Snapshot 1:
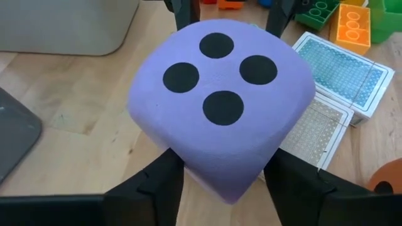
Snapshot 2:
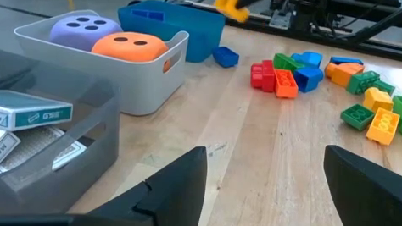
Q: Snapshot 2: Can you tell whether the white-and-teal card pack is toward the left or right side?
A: left
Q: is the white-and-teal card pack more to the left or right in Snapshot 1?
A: right
